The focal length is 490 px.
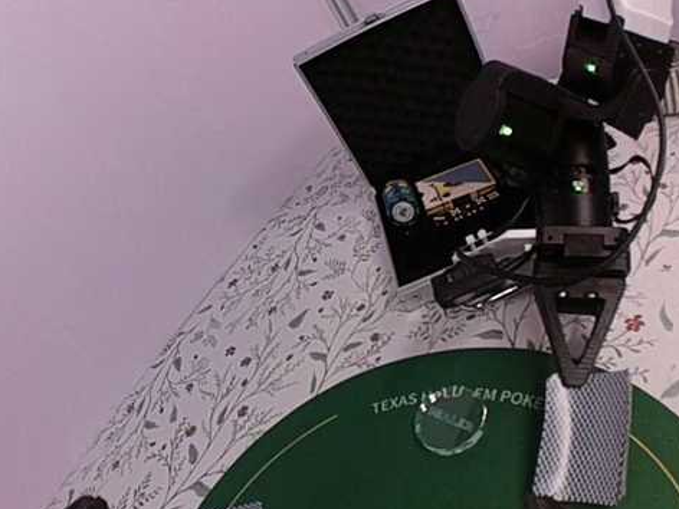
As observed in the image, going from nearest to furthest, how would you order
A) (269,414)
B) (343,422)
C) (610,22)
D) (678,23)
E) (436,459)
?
1. (610,22)
2. (436,459)
3. (343,422)
4. (269,414)
5. (678,23)

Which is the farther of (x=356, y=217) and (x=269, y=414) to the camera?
(x=356, y=217)

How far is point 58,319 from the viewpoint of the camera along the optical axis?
561mm

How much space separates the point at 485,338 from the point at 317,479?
0.197m

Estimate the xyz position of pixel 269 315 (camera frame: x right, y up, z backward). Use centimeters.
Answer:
(-8.8, -7.7, -61.4)

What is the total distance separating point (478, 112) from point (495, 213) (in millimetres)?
222

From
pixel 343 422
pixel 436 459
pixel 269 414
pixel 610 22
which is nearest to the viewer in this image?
pixel 610 22

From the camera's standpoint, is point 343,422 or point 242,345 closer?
point 343,422

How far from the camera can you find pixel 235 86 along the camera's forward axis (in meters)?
0.751

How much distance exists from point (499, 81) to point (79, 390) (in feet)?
2.017

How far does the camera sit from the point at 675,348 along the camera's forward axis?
0.323 m

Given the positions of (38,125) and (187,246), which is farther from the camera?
(187,246)

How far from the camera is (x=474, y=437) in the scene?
354 mm

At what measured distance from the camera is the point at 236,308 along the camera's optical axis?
0.661 m

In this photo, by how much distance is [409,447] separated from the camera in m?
0.380

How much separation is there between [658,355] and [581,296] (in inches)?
3.93

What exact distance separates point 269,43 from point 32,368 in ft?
2.097

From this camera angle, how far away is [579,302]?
1.040 feet

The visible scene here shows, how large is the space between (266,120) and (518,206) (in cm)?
46.5

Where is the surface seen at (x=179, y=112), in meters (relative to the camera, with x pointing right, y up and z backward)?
(-0.235, 0.212, -0.681)

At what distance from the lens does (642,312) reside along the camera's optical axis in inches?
14.30

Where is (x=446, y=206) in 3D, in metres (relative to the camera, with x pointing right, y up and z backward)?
(0.126, 0.057, -0.567)

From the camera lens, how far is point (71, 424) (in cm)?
56.9
